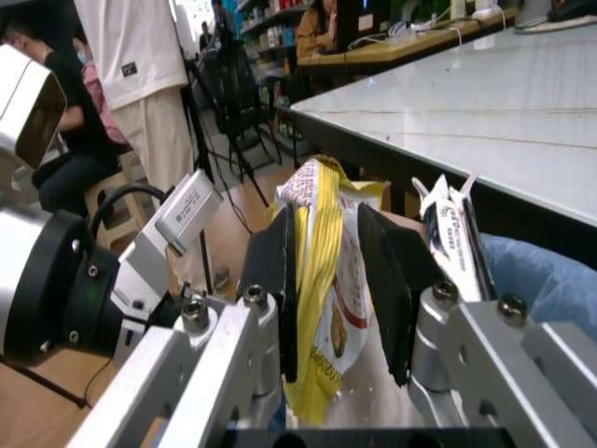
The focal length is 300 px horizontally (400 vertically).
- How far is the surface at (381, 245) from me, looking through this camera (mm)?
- Measured from the camera, the surface at (381, 245) is 113 millimetres away.
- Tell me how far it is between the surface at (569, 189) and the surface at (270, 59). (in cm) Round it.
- From the surface at (569, 189) to the surface at (270, 59) it is 334 centimetres.
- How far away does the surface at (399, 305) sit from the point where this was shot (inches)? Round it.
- The estimated depth of the surface at (399, 305) from the camera is 4 inches.
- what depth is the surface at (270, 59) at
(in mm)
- The surface at (270, 59) appears at a camera distance of 3247 millimetres.
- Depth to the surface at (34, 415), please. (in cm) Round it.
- The distance between the lens and the surface at (34, 415) is 119 centimetres.
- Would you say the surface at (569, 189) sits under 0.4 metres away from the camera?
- Yes.
